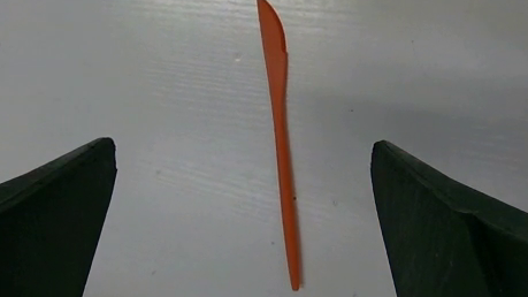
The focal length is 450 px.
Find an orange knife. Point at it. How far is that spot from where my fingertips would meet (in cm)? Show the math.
Where the fingertips would meet: pixel (240, 150), depth ≈ 14.9 cm
Orange knife: pixel (277, 108), depth ≈ 27.8 cm
Forward = object depth − fingertip depth = 27.8 − 14.9 = 12.9 cm
Right of the fingertips ≈ 1.8 cm
Down from the fingertips ≈ -0.9 cm
Straight-line distance = √(forward² + right² + down²) = √(12.9² + 1.8² + (-0.9)²) = 13.1 cm
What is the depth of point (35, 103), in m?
0.34
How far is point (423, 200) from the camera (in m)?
0.10
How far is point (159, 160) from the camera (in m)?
0.31
